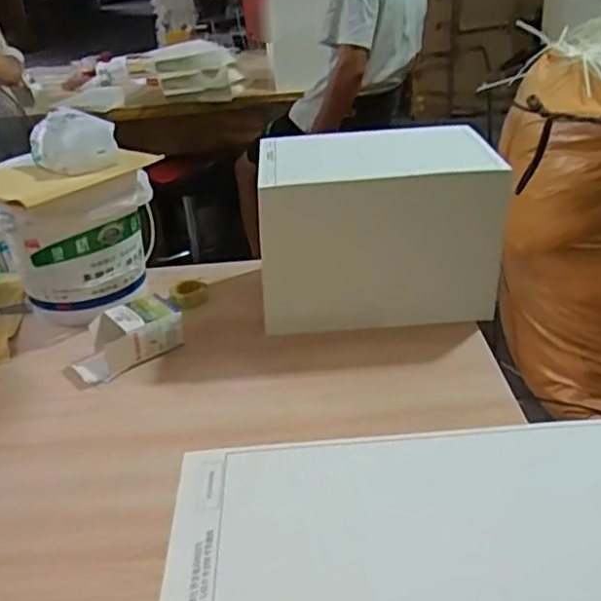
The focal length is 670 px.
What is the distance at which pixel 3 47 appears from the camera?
256.2 centimetres

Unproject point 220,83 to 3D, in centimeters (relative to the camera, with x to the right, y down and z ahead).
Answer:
(-31.6, -85.9, 265.0)

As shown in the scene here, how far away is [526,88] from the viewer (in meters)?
1.961

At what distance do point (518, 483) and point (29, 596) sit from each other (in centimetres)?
51.2

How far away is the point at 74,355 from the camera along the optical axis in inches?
42.62

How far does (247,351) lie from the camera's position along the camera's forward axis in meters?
1.025

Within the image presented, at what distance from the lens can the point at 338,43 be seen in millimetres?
2117

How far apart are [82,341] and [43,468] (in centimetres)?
32.5

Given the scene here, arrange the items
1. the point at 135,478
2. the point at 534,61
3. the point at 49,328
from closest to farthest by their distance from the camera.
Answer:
the point at 135,478
the point at 49,328
the point at 534,61

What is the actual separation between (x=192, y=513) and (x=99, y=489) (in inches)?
16.01

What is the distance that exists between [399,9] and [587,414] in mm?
1414

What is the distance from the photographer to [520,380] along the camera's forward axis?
214.4 centimetres

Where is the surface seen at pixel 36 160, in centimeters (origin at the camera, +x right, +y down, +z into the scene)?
(-44.6, -23.7, 112.9)

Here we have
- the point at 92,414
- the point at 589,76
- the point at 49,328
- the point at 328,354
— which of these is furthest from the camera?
the point at 589,76

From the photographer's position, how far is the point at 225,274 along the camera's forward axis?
4.102ft

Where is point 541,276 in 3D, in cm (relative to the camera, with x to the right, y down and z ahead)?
(64.9, -6.6, 181.3)

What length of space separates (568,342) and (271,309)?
1114 mm

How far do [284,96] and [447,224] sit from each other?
183.1 centimetres

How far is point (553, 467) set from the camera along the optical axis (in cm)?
46.6

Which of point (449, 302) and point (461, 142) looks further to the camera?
point (461, 142)

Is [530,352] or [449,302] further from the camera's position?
[530,352]

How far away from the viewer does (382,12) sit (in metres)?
2.131

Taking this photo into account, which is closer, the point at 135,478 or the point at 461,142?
the point at 135,478
